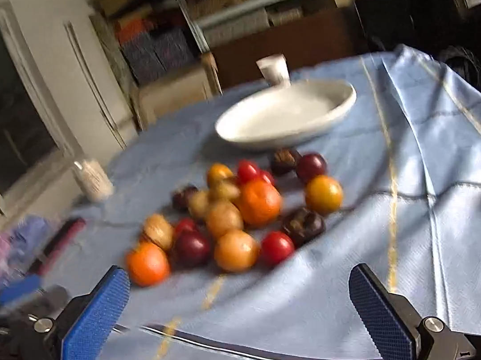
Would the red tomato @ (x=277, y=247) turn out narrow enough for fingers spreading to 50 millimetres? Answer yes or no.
yes
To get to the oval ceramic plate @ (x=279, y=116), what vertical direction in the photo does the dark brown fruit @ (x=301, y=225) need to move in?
up
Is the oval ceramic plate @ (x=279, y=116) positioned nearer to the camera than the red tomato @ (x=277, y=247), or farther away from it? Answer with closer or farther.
farther
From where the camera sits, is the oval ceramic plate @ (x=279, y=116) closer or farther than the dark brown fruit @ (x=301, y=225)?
farther
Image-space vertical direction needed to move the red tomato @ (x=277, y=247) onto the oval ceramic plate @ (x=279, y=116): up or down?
up
